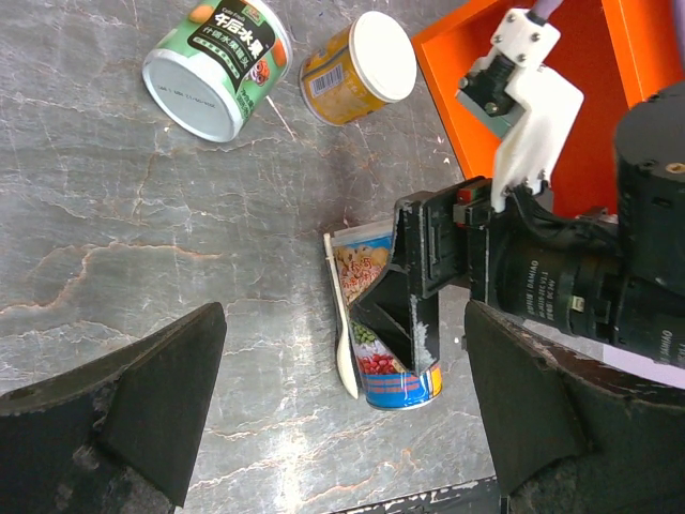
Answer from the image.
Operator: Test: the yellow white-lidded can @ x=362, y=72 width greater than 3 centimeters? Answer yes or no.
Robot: yes
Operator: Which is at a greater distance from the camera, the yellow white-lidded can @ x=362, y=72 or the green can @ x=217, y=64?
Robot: yellow white-lidded can
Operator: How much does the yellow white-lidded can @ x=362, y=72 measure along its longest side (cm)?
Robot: 9.5
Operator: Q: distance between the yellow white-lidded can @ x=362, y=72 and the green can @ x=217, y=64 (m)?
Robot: 0.111
